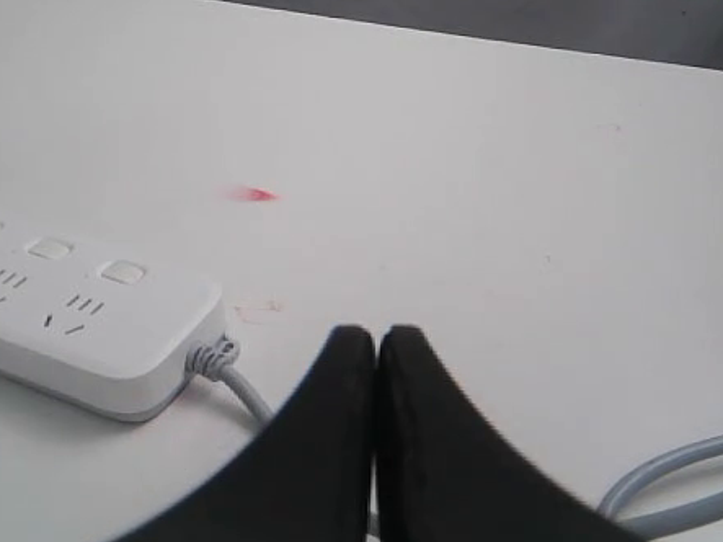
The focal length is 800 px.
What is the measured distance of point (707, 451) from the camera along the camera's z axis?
33.4cm

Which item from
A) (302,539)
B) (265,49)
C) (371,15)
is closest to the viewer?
(302,539)

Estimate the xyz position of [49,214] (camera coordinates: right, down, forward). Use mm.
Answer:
(-175, -32, 454)

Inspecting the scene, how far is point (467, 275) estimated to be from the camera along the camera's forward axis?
1.392 feet

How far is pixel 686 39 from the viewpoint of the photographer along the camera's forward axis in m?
1.09

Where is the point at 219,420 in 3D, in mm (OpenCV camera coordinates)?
(-59, 61, 342)

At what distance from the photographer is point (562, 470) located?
32.9 centimetres

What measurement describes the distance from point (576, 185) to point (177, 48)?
1.128 feet

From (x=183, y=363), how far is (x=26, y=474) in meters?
0.07

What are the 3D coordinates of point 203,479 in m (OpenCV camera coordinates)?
(-0.061, 0.080, 0.320)

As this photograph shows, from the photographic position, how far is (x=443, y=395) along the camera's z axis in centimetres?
9.6

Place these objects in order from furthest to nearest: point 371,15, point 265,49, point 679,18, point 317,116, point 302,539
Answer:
point 371,15
point 679,18
point 265,49
point 317,116
point 302,539

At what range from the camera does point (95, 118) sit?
54.5 centimetres

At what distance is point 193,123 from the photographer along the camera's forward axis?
0.54 meters

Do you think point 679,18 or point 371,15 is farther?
point 371,15

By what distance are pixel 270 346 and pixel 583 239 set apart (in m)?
0.19

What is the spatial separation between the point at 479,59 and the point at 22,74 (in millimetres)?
354

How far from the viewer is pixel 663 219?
18.52 inches

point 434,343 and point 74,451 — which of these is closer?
point 74,451

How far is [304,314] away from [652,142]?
11.45 inches

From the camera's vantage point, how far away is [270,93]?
583 millimetres

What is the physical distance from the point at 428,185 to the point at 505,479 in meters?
0.42

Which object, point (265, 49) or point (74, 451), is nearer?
point (74, 451)
